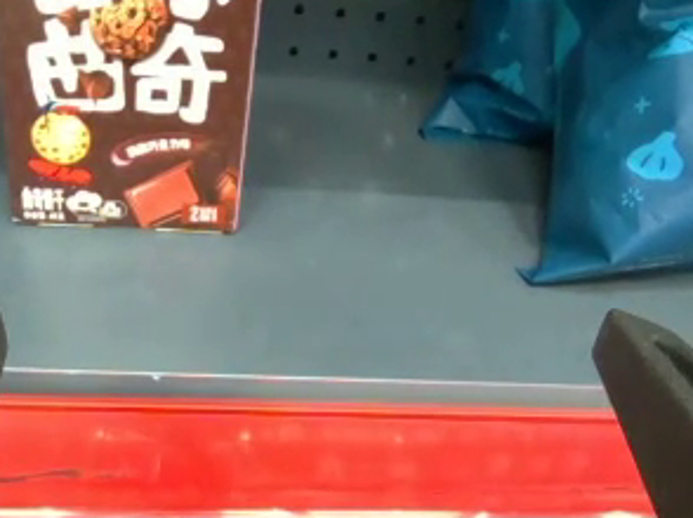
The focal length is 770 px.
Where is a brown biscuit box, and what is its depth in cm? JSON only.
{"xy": [126, 5], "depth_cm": 25.9}
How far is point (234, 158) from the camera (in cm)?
30.7
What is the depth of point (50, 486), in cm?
24.5
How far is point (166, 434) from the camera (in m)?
0.245
